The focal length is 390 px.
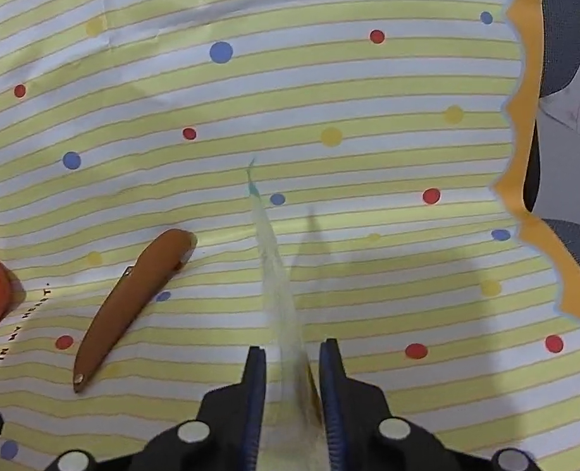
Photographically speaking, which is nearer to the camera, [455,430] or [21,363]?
[455,430]

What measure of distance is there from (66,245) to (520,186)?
0.39 metres

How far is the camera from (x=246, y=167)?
0.907 ft

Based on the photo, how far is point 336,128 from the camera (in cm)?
26.0

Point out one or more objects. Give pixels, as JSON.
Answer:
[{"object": "clear plastic snack wrapper", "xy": [281, 293]}]

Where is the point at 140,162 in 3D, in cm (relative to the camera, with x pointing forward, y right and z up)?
(26.8, -10.9, 5.4)

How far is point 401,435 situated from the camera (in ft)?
0.23

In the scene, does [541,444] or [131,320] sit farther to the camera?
[131,320]

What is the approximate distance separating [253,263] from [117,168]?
0.411 feet

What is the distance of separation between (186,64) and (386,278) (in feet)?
0.63

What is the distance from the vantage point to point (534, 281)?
0.710 ft

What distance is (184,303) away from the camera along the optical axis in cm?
26.1

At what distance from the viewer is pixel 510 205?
28.7cm

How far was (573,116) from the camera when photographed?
1.427 ft

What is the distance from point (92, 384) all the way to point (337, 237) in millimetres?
202

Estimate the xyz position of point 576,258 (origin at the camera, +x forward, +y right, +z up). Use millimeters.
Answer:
(218, 200, -12)

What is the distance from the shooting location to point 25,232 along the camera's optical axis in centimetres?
29.1

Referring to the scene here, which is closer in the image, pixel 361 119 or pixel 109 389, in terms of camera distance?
pixel 109 389
